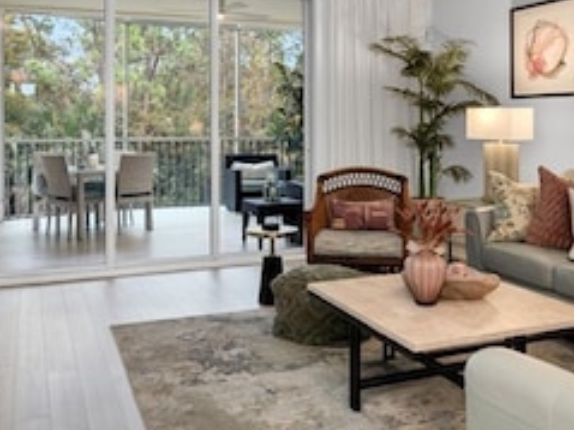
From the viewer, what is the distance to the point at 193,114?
5642 millimetres

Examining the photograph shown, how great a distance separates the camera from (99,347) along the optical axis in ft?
12.1

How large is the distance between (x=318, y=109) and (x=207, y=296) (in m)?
2.06

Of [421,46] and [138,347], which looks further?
[421,46]

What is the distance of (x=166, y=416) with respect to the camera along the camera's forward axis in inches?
112

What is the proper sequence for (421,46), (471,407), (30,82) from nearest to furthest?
(471,407)
(30,82)
(421,46)

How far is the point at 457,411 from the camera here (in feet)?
9.46

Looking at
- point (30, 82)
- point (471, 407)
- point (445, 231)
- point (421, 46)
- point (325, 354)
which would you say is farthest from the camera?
point (421, 46)

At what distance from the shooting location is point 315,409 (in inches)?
114

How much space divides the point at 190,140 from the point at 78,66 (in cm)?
115

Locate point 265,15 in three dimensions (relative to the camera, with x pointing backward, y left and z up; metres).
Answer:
(-5.78, 0.21, 1.86)

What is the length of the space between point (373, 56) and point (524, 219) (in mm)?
2450

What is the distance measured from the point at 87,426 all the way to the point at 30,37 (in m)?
3.48

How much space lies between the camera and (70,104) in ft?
17.3

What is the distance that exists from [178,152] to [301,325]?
2.51m

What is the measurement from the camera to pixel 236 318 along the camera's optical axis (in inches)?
164

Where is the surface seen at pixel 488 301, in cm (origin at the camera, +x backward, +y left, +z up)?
(-291, -87, -36)

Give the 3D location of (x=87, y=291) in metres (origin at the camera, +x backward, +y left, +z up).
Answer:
(-4.89, 1.49, -0.54)

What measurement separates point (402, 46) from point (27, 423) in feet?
14.8

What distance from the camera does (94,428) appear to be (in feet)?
9.04

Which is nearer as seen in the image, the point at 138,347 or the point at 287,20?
the point at 138,347

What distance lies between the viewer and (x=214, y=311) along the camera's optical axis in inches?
171

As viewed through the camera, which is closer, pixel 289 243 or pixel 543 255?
pixel 543 255
